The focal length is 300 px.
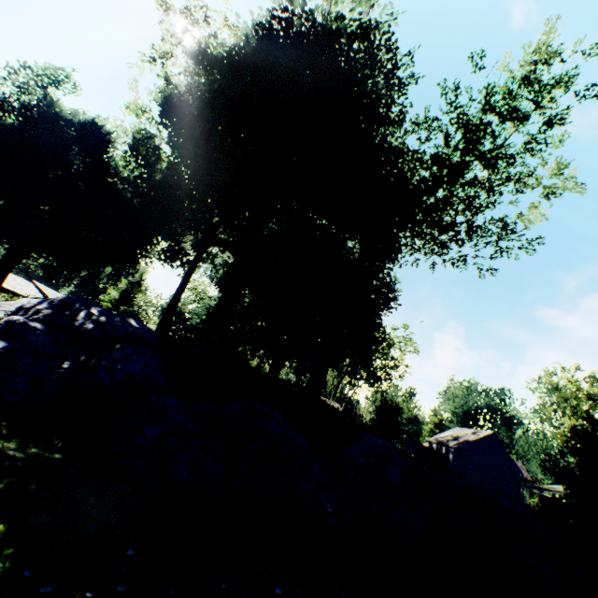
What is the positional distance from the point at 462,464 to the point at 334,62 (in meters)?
53.6

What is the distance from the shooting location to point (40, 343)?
25.4 ft

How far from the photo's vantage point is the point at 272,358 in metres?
45.0

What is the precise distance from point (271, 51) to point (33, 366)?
75.2 ft

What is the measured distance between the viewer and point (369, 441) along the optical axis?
32.3ft

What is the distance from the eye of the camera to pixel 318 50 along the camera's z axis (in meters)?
18.9

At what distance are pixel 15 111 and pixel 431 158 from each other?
40.4 metres

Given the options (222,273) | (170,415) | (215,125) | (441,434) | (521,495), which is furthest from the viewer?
(441,434)

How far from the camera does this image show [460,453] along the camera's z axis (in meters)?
46.2

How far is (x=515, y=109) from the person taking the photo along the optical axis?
43.2 feet

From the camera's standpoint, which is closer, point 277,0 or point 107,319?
point 107,319

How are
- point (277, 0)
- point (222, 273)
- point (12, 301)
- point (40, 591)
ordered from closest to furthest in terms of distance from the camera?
1. point (40, 591)
2. point (12, 301)
3. point (277, 0)
4. point (222, 273)

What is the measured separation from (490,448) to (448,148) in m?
48.7

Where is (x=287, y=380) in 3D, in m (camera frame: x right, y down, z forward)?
(-0.46, 3.22, 11.76)

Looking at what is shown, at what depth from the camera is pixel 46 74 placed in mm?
32531

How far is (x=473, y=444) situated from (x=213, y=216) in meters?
50.5

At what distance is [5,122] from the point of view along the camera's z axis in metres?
30.1

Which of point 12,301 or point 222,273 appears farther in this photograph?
point 222,273

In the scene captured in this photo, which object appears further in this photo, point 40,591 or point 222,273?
point 222,273

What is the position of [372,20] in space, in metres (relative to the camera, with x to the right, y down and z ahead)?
(5.36, -20.38, 21.84)

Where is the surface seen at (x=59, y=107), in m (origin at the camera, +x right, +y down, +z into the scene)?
(-25.78, -20.55, 32.16)

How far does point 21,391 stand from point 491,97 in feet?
66.4

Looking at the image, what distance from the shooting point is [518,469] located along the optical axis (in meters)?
45.2
